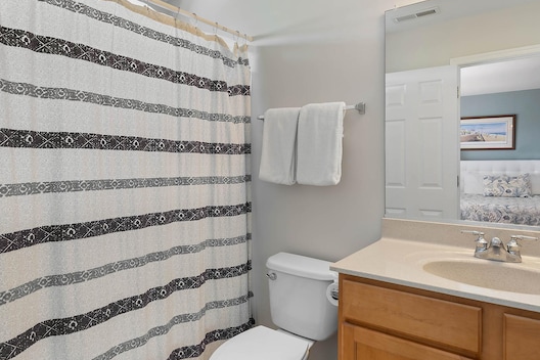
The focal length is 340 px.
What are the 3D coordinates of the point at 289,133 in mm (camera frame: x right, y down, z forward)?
(107, -249, 1832)

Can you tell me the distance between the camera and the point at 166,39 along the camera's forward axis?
1.68 metres

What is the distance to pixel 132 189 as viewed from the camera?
61.1 inches

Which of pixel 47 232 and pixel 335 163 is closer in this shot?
pixel 47 232

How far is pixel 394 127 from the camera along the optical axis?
1.63 m

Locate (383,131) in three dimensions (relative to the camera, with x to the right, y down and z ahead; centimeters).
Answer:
(55, -24, 167)

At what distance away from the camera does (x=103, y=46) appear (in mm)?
1441

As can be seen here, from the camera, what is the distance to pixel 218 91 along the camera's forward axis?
1.94 metres

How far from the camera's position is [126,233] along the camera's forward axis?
1528 mm

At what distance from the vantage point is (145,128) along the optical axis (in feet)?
5.26

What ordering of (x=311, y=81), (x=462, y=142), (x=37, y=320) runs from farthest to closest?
1. (x=311, y=81)
2. (x=462, y=142)
3. (x=37, y=320)

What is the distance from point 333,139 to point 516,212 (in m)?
0.81

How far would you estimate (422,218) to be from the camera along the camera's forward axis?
1.58m

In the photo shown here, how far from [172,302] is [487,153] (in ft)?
5.26

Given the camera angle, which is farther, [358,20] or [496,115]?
[358,20]

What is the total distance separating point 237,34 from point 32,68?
1.14 m

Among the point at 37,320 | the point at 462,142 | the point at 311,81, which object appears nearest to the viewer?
the point at 37,320

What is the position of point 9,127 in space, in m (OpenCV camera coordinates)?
(-0.89, -0.18, 1.18)

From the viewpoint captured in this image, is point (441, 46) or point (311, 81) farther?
point (311, 81)

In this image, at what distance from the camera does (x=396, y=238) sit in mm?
1626

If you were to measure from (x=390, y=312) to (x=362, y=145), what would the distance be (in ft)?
2.82

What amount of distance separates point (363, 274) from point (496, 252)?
1.84 ft

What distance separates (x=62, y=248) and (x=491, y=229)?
170 centimetres
